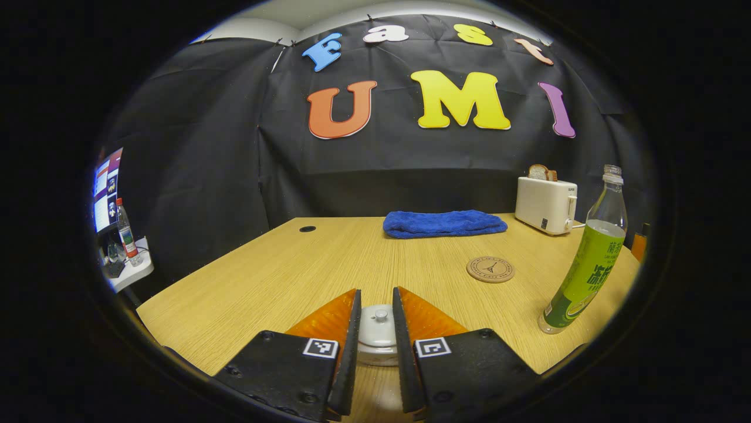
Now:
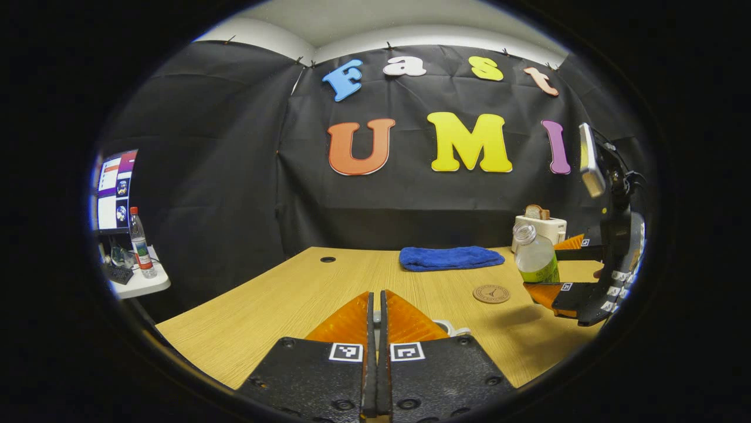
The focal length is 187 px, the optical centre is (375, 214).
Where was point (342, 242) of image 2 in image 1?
[326, 210]
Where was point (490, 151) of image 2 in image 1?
[484, 108]
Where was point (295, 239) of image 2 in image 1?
[280, 211]
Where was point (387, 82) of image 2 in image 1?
[368, 49]
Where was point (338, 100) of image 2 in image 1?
[318, 70]
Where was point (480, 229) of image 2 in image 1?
[477, 192]
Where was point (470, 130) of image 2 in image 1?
[460, 87]
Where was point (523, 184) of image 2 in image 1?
[524, 144]
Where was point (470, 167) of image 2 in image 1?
[462, 123]
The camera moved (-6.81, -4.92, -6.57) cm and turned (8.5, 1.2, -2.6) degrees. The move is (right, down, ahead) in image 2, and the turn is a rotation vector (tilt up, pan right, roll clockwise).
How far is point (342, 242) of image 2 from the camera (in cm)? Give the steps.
Match in image 1: (326, 210)
Lens distortion: small
Corrected for the turn = (326, 210) rotated by (-8.5, -1.2, 2.6) degrees = (321, 236)
Disparity in x = 321 − 342 = -21 px
Pixels from centre = 321 − 375 = -54 px
Depth = (focal length × move right − pixels from centre × move ahead) ÷ disparity = (187 × (-6.81) − (-54) × (-6.57)) ÷ (-21) = (-1273.47 − 354.78) ÷ (-21) = -1628.25 ÷ (-21) = 77.5 cm
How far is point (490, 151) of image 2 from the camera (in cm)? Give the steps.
Match in image 1: (484, 108)
Lens distortion: too large to triangulate
Depth by eye ≈ 59.3 cm
